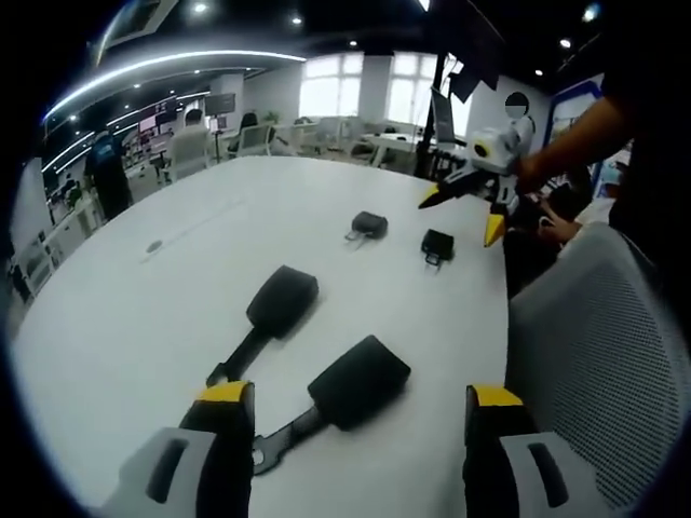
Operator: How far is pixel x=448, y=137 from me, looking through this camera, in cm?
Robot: 73.7
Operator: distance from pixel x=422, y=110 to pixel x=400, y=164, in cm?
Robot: 202.6
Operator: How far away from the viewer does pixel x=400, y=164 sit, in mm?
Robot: 2222
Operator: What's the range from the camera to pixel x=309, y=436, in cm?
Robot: 14.5
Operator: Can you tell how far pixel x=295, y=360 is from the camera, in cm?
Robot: 19.7
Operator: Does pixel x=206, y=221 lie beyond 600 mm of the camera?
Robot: Nope.
